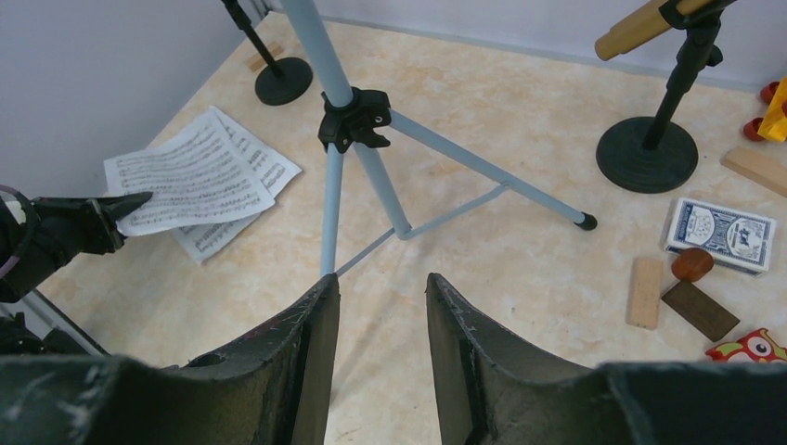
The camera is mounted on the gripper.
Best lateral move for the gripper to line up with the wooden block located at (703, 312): right.
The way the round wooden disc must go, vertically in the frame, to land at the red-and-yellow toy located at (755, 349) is down.
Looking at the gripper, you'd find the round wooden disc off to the right in this shot.
